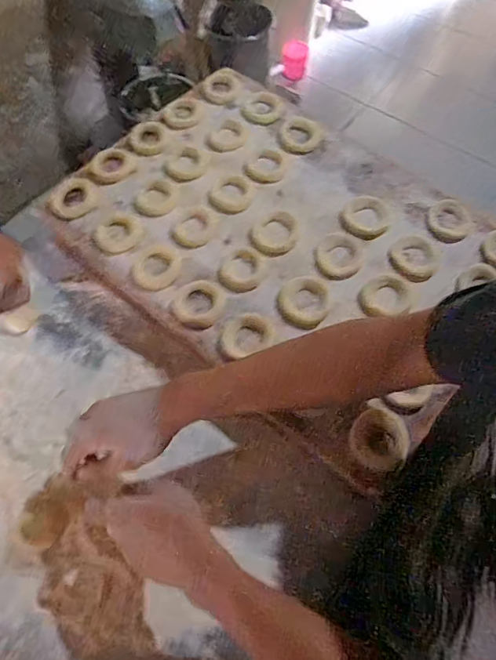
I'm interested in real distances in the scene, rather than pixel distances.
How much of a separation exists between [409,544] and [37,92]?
1974 mm

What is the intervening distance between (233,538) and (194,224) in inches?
16.42

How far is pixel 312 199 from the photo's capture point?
690mm

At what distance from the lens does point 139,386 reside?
0.613 m

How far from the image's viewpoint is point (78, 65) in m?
1.717

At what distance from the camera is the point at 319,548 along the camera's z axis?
20.13 inches

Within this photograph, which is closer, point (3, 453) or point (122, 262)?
point (3, 453)

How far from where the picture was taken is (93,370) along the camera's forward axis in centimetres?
62.9

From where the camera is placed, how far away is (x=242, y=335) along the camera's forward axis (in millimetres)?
587

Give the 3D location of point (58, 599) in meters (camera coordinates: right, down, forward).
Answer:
(-0.206, 0.293, 0.502)

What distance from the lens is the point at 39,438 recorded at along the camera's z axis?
574 millimetres

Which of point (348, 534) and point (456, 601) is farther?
point (348, 534)

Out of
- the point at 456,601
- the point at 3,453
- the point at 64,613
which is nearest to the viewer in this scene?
the point at 456,601

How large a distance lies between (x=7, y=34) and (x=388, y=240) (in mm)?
1634

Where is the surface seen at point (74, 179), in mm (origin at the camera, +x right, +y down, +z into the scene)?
(-259, -225, 688)

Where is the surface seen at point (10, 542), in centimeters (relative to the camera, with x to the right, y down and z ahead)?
(-26.8, 24.0, 52.1)

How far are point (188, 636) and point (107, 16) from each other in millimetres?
1791

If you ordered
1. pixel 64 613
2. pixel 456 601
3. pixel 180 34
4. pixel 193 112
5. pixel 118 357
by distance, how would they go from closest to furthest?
pixel 456 601, pixel 64 613, pixel 118 357, pixel 193 112, pixel 180 34

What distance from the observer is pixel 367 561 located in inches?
19.47

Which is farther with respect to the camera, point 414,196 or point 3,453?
point 414,196

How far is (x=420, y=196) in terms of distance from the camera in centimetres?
69.6

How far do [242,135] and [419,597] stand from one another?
26.30 inches

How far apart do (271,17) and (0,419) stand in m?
1.995
